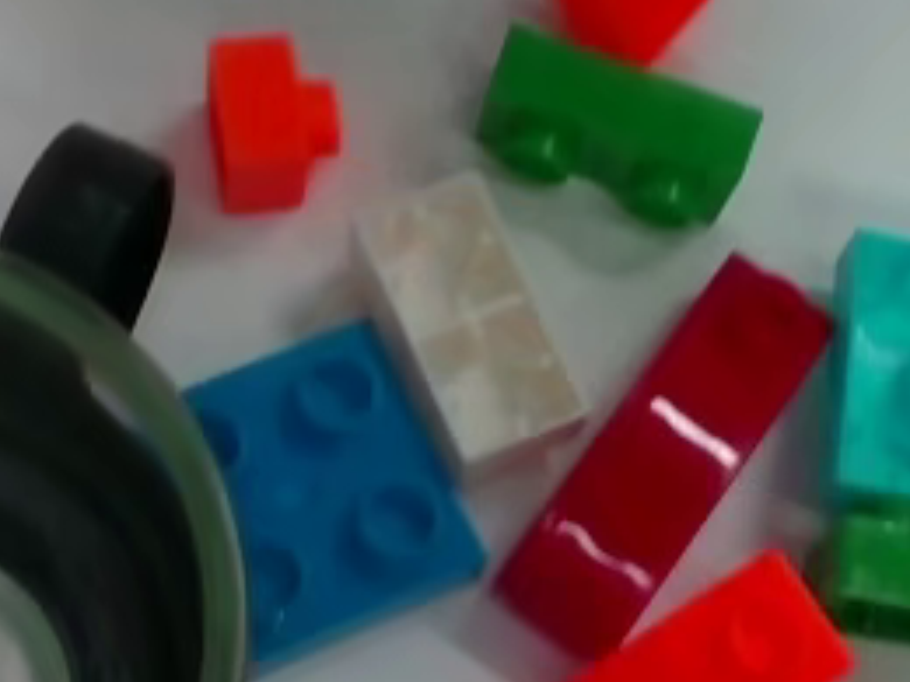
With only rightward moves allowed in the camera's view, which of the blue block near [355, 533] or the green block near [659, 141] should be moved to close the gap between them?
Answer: the blue block
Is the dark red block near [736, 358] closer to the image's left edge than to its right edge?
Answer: no
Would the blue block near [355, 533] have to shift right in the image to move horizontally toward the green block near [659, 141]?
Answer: yes
